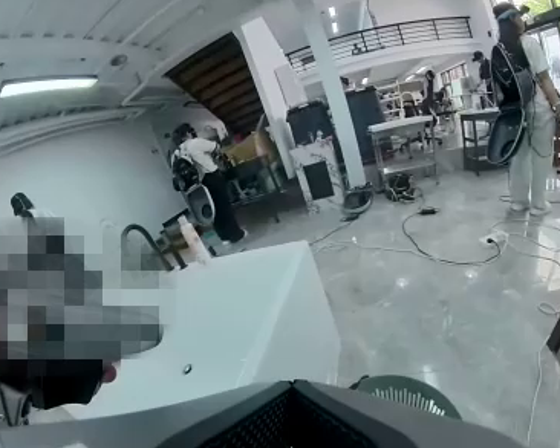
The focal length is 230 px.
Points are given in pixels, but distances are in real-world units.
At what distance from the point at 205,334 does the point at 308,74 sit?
7995 millimetres

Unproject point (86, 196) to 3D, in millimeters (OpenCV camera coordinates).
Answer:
(-2774, -499, 2891)

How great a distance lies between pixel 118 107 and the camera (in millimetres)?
3241

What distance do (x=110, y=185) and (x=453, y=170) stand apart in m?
4.885

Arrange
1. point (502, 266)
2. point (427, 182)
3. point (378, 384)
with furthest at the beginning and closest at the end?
point (427, 182)
point (502, 266)
point (378, 384)

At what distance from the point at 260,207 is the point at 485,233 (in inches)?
108.72

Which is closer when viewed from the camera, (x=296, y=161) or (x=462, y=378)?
(x=462, y=378)

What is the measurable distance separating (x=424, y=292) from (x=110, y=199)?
4101mm

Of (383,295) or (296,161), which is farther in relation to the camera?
(296,161)

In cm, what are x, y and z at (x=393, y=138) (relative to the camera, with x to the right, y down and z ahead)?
(149.6, -119.5, 290.9)

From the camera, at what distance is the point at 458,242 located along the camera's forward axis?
1279mm

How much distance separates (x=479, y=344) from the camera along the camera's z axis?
2.109 feet

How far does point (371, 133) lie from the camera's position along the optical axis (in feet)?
8.669

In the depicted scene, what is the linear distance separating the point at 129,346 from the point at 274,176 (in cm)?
312.0

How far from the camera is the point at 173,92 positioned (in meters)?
3.928

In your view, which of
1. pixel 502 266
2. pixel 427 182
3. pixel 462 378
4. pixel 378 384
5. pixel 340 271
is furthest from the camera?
pixel 427 182

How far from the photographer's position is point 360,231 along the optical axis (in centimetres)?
189.7

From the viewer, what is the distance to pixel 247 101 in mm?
4086

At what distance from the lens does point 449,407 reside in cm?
34.4

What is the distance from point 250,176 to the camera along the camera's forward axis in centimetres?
316.4

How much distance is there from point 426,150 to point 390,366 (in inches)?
115.37

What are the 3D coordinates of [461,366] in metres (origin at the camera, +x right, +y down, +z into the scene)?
(0.671, 0.499, 0.604)

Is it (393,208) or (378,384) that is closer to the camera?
(378,384)
